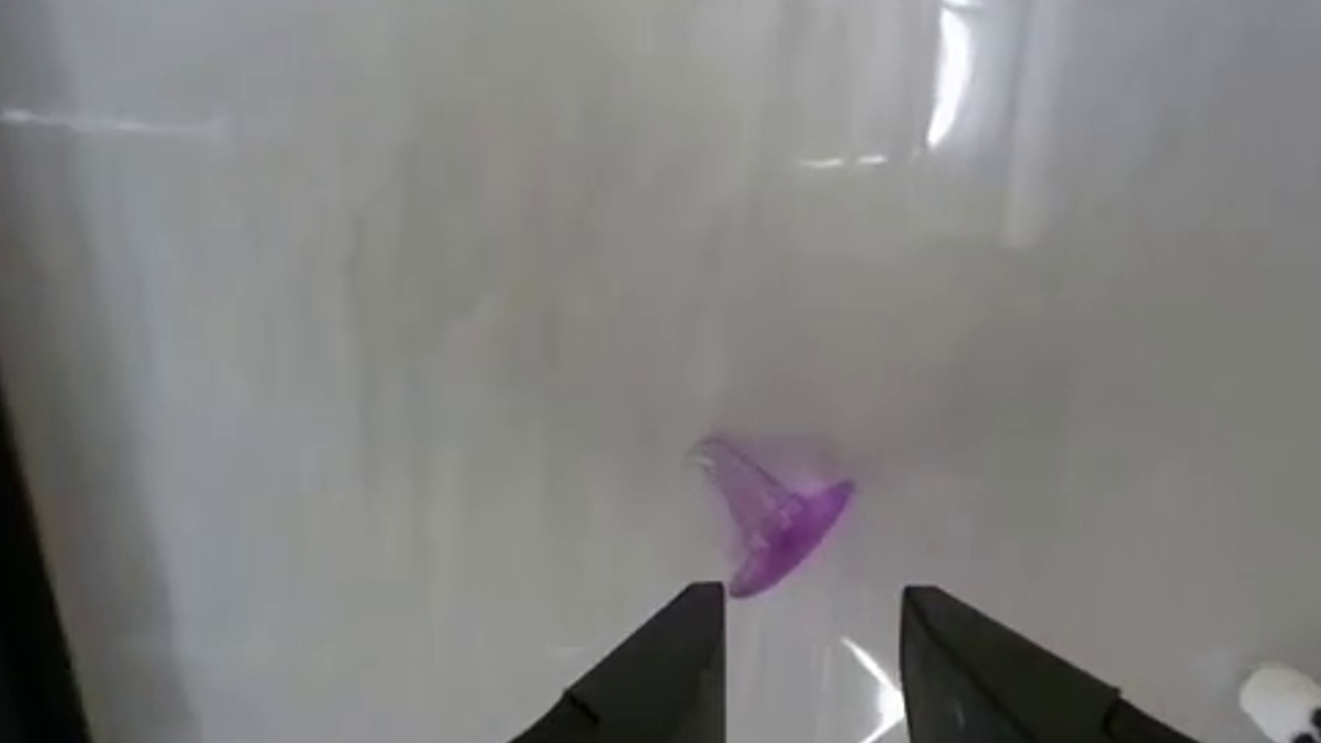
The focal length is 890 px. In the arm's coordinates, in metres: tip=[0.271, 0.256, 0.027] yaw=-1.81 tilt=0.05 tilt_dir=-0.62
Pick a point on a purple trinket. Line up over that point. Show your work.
Purple trinket: at (776, 516)
Spot straight below the gripper: (800, 536)
Error right in the image ≈ -0.004 m
Error up in the image ≈ 0.003 m
Image right, in the arm's axes = (cos(yaw), sin(yaw)) = (cos(-1.81), sin(-1.81)) = (-0.237, -0.972)
Image up, in the arm's axes = (-sin(yaw), cos(yaw)) = (0.972, -0.237)
Move = error right × image right + error up × image up = -0.004 × (-0.237, -0.972) + 0.003 × (0.972, -0.237) = (0.004, 0.003) m
Target = tip + move = (0.271, 0.256) + (0.004, 0.003) = (0.275, 0.259) m
Distance to move = √(0.004² + 0.003²) = 0.005 m
Lined up to begin with (within 0.02 m)? 0.005 < 0.02, so yes
